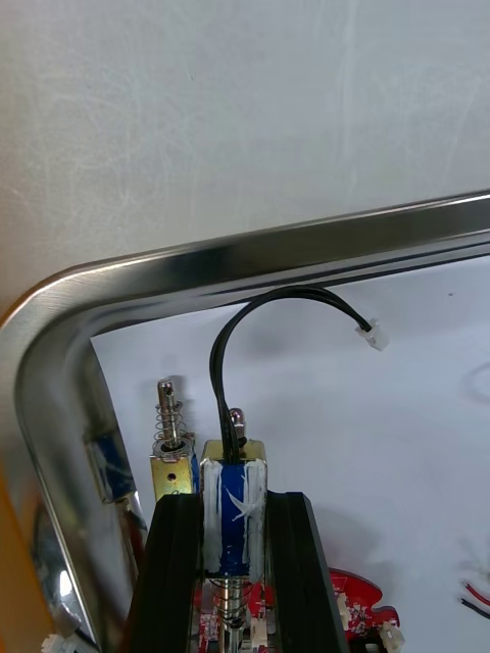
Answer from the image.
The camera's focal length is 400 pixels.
the metal tray @ (205, 267) distance from lens:
10 cm
the spot at (235, 447) camera distance:
10 cm
depth at the spot at (125, 206):
13 cm
